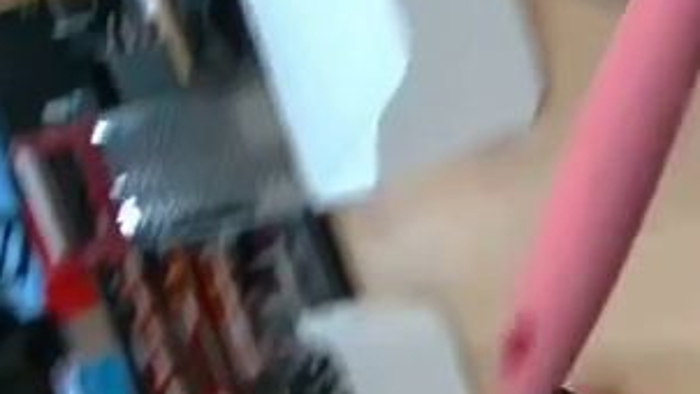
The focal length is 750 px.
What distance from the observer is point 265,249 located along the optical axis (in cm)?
236.8

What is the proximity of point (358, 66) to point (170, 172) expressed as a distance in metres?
0.259

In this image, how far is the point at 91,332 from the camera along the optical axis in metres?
2.201

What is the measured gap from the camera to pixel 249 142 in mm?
643

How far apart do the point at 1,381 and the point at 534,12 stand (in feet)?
0.957

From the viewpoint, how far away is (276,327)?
7.682 feet

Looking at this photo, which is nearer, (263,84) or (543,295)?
(543,295)

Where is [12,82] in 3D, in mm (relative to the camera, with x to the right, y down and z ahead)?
(-1858, -622, 4174)

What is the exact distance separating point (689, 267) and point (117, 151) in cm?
46.4

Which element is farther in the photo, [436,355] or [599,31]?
[436,355]

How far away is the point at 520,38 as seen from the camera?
0.314 metres

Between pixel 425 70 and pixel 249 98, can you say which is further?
pixel 249 98

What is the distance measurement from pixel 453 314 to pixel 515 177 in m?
0.170

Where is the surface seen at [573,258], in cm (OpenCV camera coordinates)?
(2.8, 0.8, 9.3)

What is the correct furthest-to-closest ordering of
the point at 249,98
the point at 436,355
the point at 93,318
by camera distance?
the point at 93,318, the point at 249,98, the point at 436,355

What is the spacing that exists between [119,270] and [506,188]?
80.29 inches

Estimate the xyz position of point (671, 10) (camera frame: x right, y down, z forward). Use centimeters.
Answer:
(3.9, -2.2, 9.4)

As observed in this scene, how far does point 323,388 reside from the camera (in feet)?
2.425

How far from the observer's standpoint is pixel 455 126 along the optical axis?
312 mm

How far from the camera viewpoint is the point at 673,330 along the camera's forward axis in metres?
0.287

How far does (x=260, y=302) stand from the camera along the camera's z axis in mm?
2341

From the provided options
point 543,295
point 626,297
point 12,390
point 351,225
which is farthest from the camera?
point 351,225

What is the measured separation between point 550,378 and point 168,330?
227.8 cm
